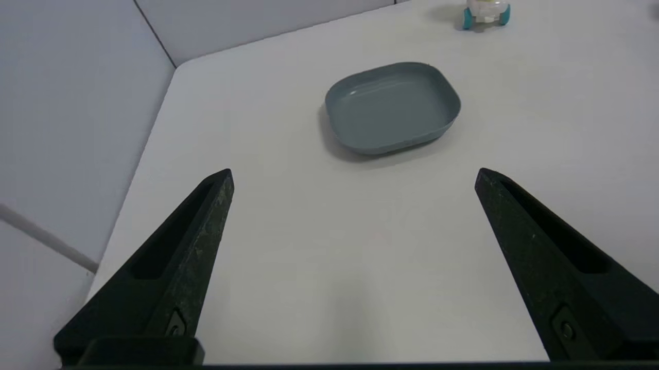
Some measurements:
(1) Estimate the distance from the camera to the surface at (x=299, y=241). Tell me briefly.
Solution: It's 29.1 centimeters away.
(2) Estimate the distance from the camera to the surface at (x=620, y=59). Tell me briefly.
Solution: It's 34.7 centimeters away.
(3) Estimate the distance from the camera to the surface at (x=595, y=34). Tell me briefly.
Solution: It's 38.2 centimeters away.
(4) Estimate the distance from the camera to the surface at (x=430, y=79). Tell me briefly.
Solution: It's 37.7 centimeters away.
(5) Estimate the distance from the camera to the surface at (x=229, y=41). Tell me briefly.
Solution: It's 57.8 centimeters away.
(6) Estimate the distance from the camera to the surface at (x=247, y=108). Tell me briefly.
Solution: It's 44.9 centimeters away.
